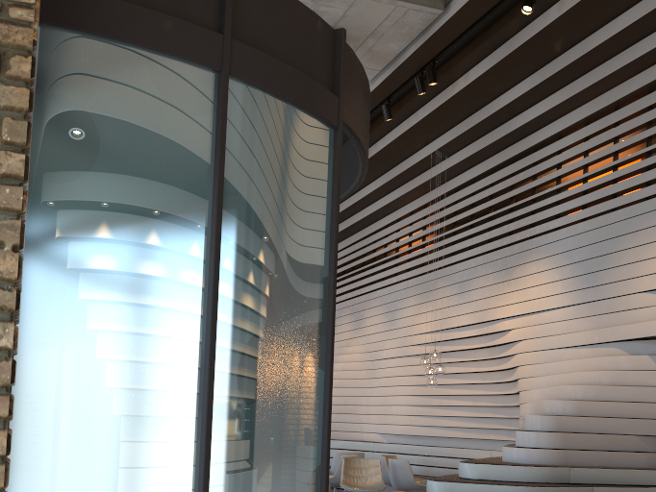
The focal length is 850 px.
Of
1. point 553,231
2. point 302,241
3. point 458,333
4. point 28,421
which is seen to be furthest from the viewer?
point 458,333

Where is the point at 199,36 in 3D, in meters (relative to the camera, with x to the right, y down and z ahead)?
(-0.40, -0.65, 2.77)

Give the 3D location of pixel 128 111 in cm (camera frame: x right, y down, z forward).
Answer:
(-60, -39, 261)

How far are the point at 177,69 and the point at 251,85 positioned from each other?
11.0 inches

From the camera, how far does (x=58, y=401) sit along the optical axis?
236 centimetres

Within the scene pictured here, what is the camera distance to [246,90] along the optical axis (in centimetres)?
289

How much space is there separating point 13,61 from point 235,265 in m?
0.91

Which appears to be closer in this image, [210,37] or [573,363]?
[210,37]

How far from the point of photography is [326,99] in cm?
322

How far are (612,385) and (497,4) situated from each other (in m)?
4.52

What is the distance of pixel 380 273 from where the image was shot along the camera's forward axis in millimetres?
16928

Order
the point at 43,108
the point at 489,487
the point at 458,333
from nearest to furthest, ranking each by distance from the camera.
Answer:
1. the point at 43,108
2. the point at 489,487
3. the point at 458,333

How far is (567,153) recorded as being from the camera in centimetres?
1146

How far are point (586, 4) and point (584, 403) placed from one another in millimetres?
4249

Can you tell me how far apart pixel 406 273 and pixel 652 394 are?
23.1 ft

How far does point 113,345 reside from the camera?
2.46m

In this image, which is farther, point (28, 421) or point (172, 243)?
point (172, 243)

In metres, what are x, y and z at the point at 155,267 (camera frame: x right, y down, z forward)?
(-0.52, 0.07, 2.58)

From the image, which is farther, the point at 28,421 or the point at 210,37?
the point at 210,37

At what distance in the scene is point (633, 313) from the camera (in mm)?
9694

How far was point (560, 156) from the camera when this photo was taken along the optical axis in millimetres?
11626

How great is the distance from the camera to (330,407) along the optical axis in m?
3.08

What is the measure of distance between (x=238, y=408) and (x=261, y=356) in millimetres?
202
